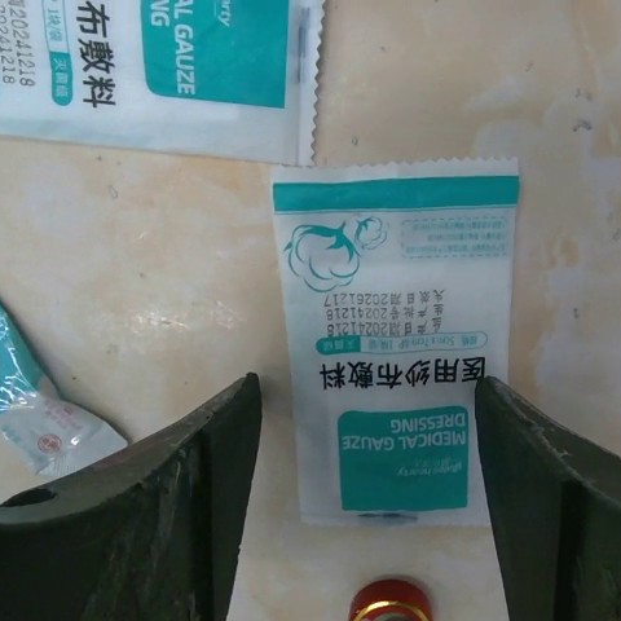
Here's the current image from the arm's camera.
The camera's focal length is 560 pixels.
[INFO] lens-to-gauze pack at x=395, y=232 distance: 5.5 inches
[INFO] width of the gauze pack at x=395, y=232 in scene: 2.3 inches
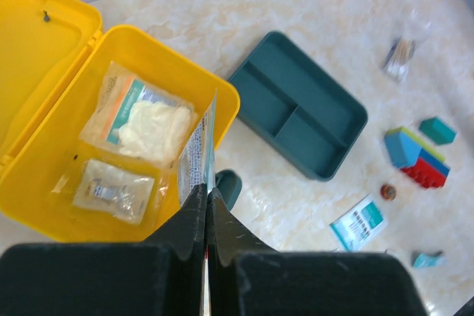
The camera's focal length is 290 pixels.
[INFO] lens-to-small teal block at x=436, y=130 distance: 19.5 inches
